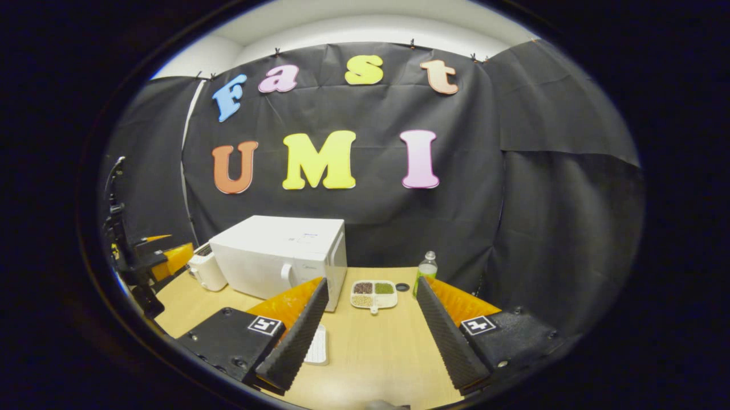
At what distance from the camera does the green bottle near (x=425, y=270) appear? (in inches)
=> approx. 20.0 inches
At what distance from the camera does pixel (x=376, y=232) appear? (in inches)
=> approx. 33.4 inches
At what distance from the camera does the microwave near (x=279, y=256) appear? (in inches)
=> approx. 16.7 inches
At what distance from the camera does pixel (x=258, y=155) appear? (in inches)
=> approx. 29.8 inches
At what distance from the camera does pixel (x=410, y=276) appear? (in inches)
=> approx. 27.9 inches
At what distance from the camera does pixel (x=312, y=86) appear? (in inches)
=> approx. 27.3 inches
